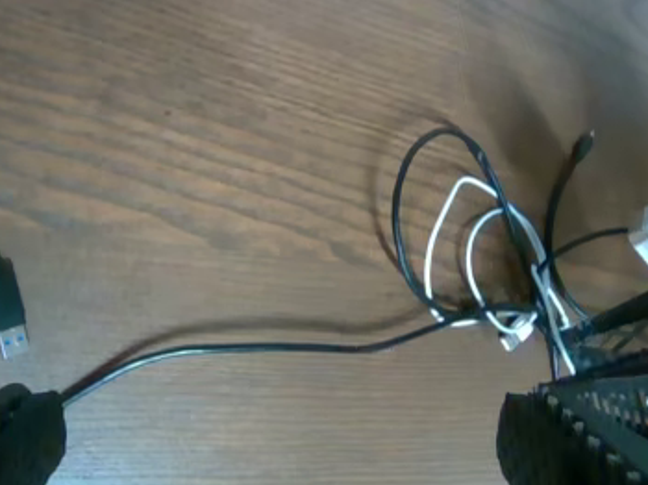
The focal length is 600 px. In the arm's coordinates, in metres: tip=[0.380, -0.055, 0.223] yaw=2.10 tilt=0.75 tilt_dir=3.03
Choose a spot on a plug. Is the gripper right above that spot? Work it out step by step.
Plug: at (6, 319)
Where the gripper would land: (53, 323)
Offset right in the image ≈ -0.022 m
Offset up in the image ≈ 0.002 m
Image right, in the arm's axes = (cos(yaw), sin(yaw)) = (cos(2.10), sin(2.10)) = (-0.505, 0.863)
Image up, in the arm's axes = (-sin(yaw), cos(yaw)) = (-0.863, -0.505)
Move = offset right × image right + offset up × image up = -0.022 × (-0.505, 0.863) + 0.002 × (-0.863, -0.505) = (0.009, -0.020) m
Goal = tip + move = (0.380, -0.055) + (0.009, -0.020) = (0.389, -0.075) m
Distance to move = √(0.009² + (-0.020)²) = 0.022 m
Lined up (within 0.02 m)? 0.022 ≥ 0.02, so no
